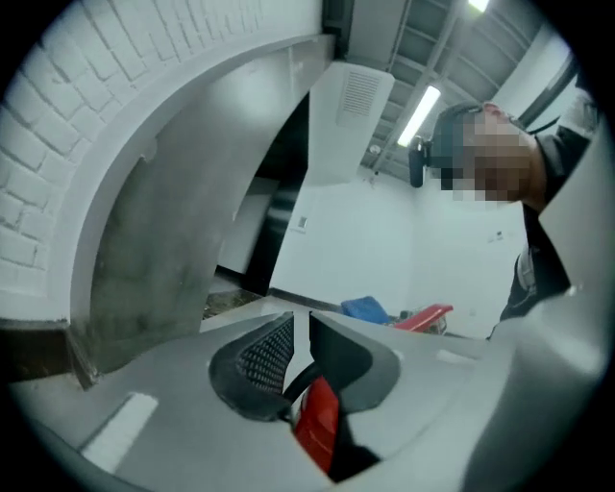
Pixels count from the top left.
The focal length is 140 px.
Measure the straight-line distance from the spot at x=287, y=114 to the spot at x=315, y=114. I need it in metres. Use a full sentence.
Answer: The actual distance between the spot at x=287, y=114 and the spot at x=315, y=114 is close to 1.5 m.
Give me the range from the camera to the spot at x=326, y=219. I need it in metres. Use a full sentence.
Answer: The estimated depth of the spot at x=326, y=219 from the camera is 2.7 m.
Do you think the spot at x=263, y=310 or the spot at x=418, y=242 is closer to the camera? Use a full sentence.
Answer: Between the spot at x=263, y=310 and the spot at x=418, y=242, the lens is nearest to the spot at x=263, y=310.
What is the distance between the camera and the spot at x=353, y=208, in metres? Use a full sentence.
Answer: The estimated depth of the spot at x=353, y=208 from the camera is 2.7 m.
